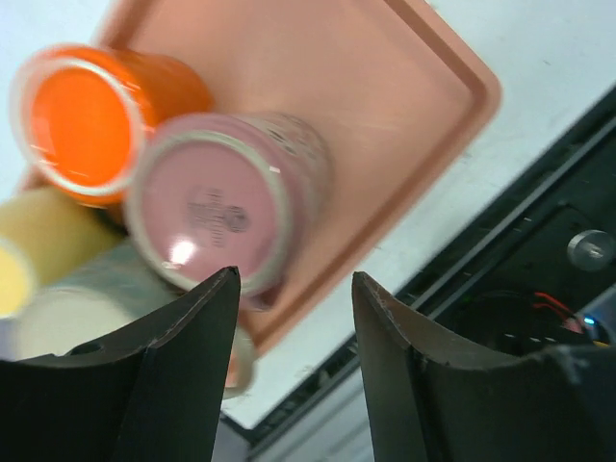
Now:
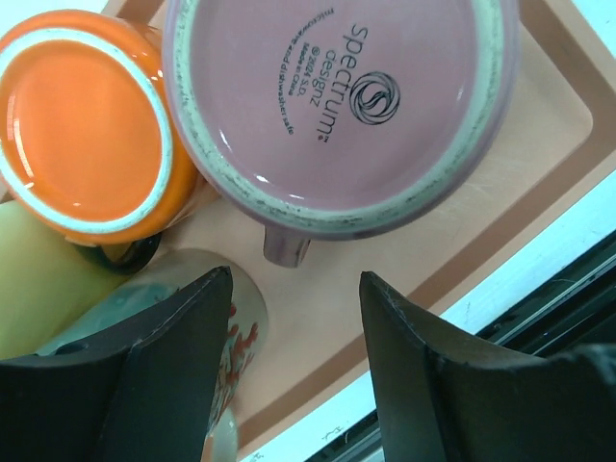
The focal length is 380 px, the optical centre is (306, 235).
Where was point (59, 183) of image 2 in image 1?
[70, 161]
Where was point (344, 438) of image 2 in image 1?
[315, 376]
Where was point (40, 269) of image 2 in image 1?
[61, 228]
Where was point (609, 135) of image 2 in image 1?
[479, 104]
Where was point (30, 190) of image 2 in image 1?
[51, 167]
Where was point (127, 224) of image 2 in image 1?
[116, 186]
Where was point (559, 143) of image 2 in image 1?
[450, 114]
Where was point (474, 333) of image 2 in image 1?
[409, 277]
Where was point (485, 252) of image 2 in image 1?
[398, 203]
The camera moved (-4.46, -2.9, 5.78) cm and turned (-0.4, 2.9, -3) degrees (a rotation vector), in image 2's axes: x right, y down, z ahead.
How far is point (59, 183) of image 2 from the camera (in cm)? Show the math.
Same point in image 1: (70, 161)
Lens distortion: small
With the camera's turn undone = (70, 161) rotated by (0.4, -2.9, 3) degrees = (47, 143)
Disparity in y = 143 - 183 = -40 px
Pixels from centre = 143 - 235 = -92 px
Depth = (focal length · move down - pixels from centre · move ahead) / disparity = (380 · (-2.9) - (-92) · 5.78) / (-40) = (-1102 - (-531.76)) / (-40) = -570.24 / (-40) = 14.3 cm
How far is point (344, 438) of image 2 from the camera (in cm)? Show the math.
Same point in image 1: (315, 376)
Lens distortion: small
With the camera's turn undone = (315, 376) rotated by (0.4, -2.9, 3) degrees = (288, 373)
Disparity in y = 373 - 438 = -65 px
Pixels from centre = 373 - 235 = 138 px
Depth = (focal length · move down - pixels from centre · move ahead) / disparity = (380 · (-2.9) - 138 · 5.78) / (-65) = (-1102 - 797.64) / (-65) = -1899.64 / (-65) = 29.2 cm
